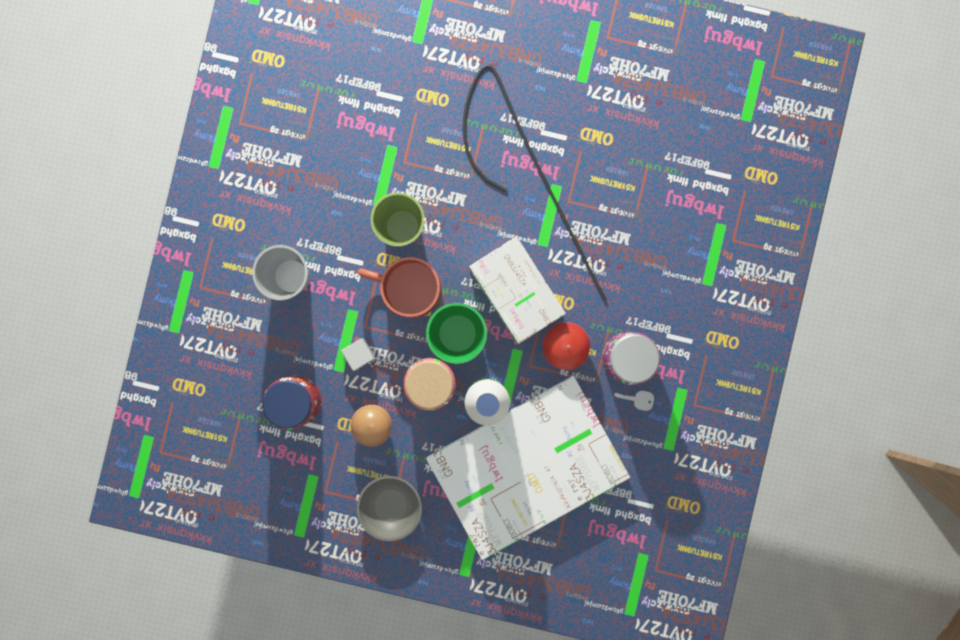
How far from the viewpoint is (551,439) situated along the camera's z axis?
1.775m

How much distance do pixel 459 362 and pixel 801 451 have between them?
1.267 meters

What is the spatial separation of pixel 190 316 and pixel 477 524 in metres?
0.491

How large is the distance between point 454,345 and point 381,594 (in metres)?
1.105

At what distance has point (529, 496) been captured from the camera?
5.820ft

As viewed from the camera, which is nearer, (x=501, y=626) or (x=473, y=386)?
(x=473, y=386)

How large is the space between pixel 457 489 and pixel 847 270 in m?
1.318

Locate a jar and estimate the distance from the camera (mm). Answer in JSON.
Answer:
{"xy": [430, 383], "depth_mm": 1703}

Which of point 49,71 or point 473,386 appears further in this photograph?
point 49,71

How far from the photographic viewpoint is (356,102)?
1.810 meters

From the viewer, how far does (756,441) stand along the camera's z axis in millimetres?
1803

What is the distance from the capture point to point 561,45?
1811 mm

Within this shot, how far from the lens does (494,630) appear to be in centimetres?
274.5

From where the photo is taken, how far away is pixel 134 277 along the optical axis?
2.756 metres

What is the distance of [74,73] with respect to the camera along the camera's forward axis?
276.3 cm

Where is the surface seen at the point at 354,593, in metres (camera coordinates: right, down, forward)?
(-0.266, 0.579, 2.746)

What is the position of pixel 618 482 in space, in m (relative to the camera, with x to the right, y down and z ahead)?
(0.189, 0.222, 1.774)
